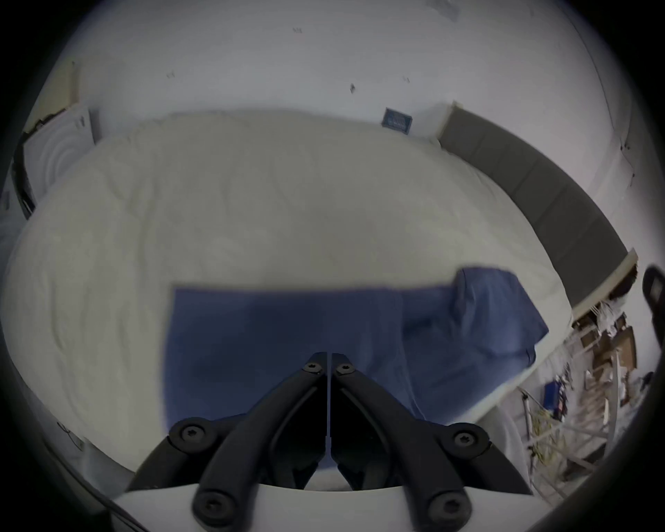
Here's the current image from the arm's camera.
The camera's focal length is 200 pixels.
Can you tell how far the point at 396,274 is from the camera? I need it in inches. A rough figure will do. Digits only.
9

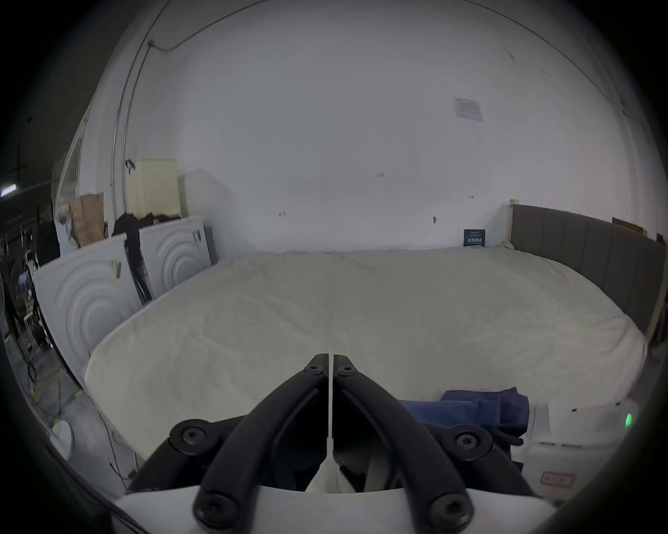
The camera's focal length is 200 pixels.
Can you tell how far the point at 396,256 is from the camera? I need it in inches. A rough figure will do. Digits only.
39

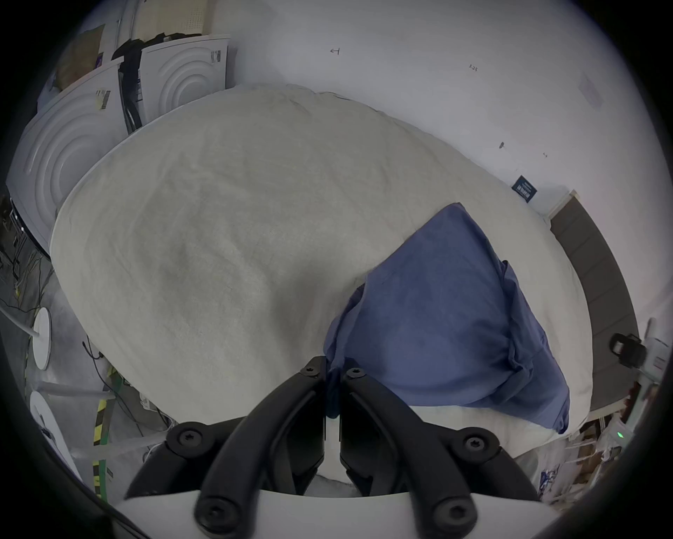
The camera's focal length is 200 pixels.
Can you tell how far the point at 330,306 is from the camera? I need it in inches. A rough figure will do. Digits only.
8

